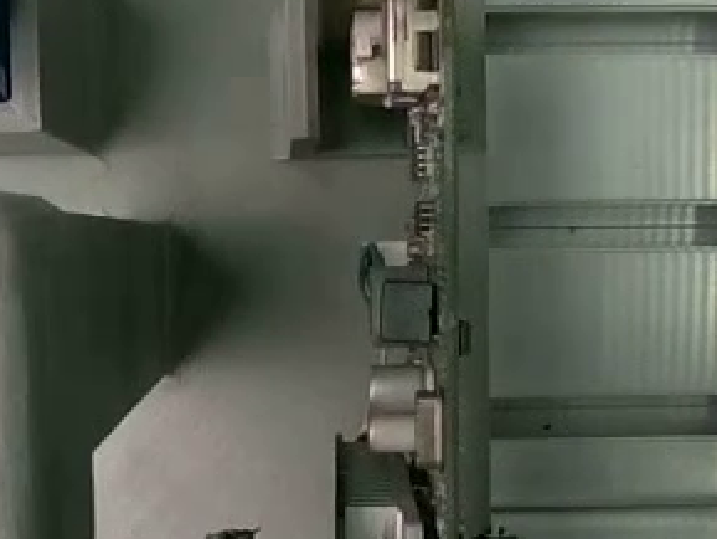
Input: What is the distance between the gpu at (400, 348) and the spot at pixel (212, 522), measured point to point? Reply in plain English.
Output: That's roughly 85 millimeters.
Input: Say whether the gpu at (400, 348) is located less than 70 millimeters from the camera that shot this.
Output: no
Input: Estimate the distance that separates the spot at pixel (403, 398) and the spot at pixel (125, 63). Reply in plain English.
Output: 101 millimeters
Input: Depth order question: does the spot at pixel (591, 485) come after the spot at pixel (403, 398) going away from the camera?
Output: yes
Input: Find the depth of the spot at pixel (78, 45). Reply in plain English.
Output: Maybe 173 millimeters.
